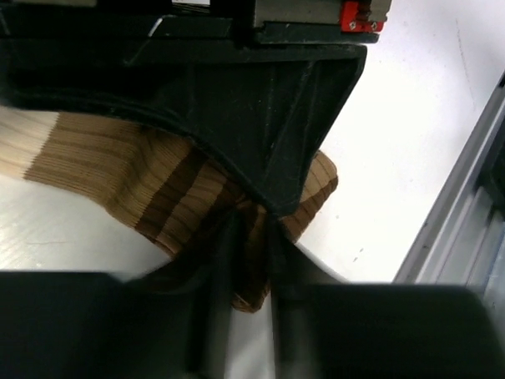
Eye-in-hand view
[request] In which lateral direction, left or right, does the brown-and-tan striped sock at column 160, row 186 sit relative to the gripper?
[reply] Left, no doubt.
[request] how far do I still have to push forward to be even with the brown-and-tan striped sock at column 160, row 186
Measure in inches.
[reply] 0.2 in forward.
